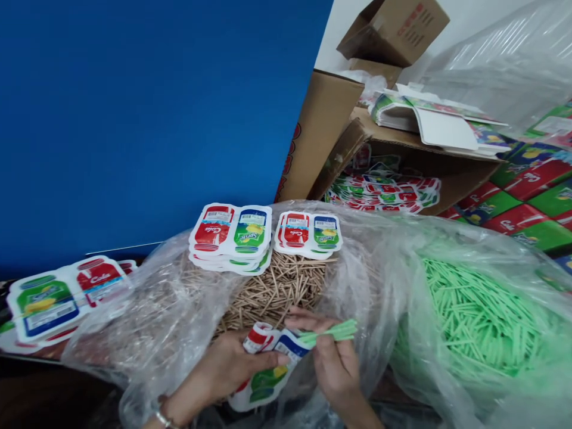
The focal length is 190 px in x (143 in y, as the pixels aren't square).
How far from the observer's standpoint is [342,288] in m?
0.311

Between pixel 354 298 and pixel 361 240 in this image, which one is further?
pixel 361 240

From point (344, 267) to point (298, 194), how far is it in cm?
28.9

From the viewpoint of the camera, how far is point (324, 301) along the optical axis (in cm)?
32.0

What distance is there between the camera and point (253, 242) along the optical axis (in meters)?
0.318

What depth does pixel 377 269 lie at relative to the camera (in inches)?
13.84

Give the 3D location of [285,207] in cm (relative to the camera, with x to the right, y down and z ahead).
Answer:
(-0.3, -2.3, 46.7)

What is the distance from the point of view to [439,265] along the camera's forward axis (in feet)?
1.377

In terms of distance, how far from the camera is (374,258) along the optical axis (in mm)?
367

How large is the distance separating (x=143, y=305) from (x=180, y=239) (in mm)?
145

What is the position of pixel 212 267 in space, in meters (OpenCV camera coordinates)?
(-0.131, 0.122, 0.329)

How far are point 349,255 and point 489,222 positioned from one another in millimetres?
478

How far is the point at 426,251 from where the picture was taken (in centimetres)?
41.8

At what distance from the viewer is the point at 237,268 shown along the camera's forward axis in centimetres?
33.6

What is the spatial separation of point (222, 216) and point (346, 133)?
45.9 centimetres

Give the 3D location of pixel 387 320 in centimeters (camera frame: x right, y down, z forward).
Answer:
(15.3, 21.4, 29.0)

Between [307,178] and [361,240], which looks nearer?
[361,240]

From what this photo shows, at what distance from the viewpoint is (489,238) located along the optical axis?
396mm

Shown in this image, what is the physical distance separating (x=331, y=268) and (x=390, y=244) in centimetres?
13.0

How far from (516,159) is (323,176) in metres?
0.487
